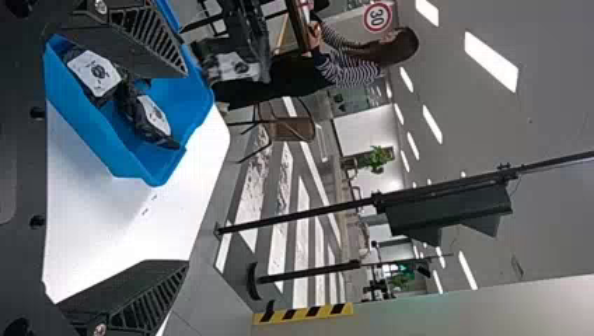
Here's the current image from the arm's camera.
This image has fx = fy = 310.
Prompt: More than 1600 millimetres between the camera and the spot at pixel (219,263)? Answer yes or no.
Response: yes

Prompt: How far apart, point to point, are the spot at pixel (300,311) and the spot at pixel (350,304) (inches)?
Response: 15.5 inches

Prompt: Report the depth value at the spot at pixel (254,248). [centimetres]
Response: 272.2 centimetres

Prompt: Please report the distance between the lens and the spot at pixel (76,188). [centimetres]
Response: 39.8 centimetres

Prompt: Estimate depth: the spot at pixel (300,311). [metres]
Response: 2.340 metres

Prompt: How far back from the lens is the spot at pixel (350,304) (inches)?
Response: 89.6 inches

